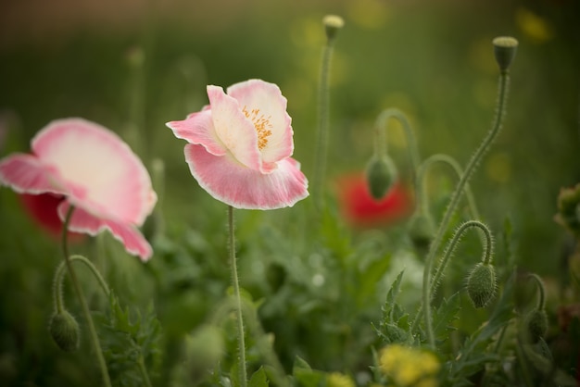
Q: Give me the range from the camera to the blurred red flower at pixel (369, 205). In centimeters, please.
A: 94.6 cm
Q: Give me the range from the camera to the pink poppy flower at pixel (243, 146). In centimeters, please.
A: 47.1 cm
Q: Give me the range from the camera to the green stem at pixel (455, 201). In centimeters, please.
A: 50.8 cm
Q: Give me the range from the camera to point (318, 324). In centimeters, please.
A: 64.0 cm
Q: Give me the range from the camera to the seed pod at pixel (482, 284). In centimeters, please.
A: 49.8 cm
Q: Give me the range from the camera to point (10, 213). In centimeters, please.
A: 83.2 cm
